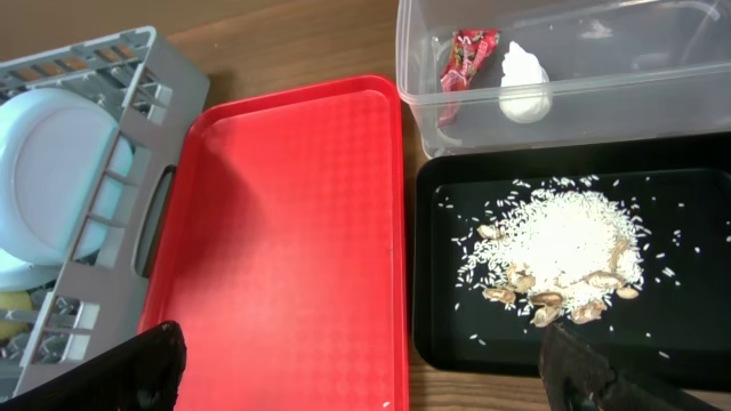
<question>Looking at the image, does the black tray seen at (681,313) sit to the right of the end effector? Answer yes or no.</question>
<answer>Yes.</answer>
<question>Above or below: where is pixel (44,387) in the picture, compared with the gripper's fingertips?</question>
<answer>Pixel (44,387) appears below the gripper's fingertips in the picture.</answer>
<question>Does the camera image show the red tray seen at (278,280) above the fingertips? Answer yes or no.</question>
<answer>Yes.</answer>
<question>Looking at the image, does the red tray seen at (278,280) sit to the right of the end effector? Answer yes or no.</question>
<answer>No.</answer>
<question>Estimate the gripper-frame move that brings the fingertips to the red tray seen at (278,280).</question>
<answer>The fingertips will meet the red tray seen at (278,280) after a gripper-frame move of 0.09 m left, 0.17 m down and 0.25 m forward.</answer>
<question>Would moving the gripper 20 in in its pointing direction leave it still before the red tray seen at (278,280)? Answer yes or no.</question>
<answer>No.</answer>
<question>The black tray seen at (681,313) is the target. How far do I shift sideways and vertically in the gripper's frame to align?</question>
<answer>The gripper should go 0.24 m right and 0.12 m down.</answer>
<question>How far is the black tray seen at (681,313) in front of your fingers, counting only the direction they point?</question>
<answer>Around 0.15 m forward.</answer>
